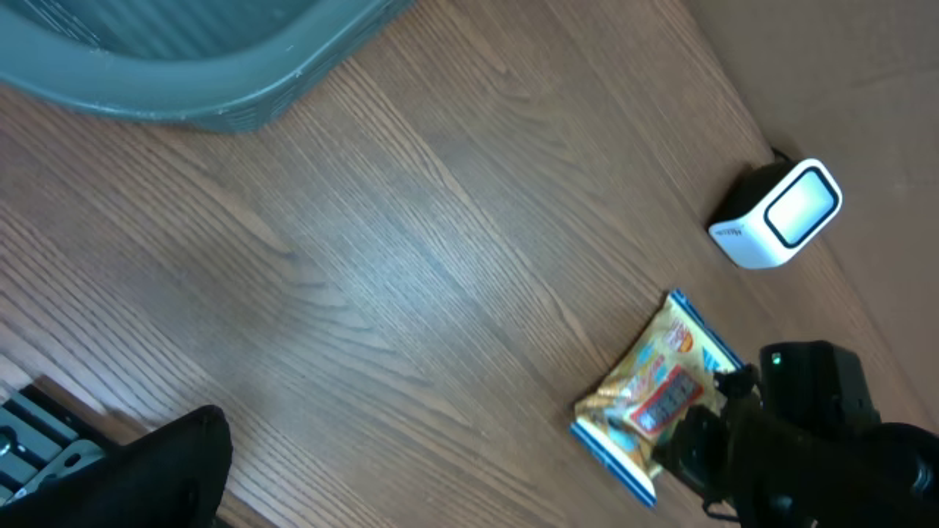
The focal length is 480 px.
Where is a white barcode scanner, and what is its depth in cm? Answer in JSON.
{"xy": [781, 204], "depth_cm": 55.0}
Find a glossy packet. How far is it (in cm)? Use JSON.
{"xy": [660, 380], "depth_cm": 56.1}
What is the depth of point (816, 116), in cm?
57.4
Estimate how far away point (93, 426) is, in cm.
35.2
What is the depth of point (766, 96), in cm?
59.9
